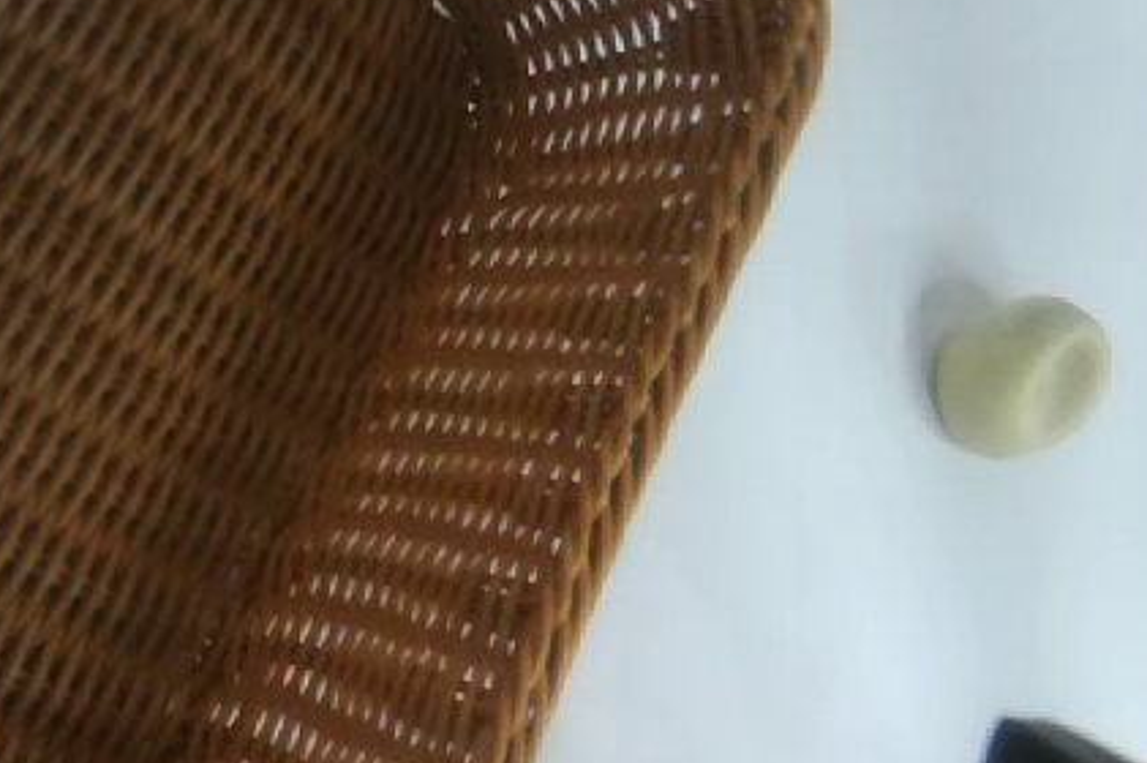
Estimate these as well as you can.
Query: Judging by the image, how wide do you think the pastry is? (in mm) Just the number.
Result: 59
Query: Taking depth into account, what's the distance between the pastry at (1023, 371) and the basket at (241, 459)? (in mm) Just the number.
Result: 278
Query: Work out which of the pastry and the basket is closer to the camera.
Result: basket
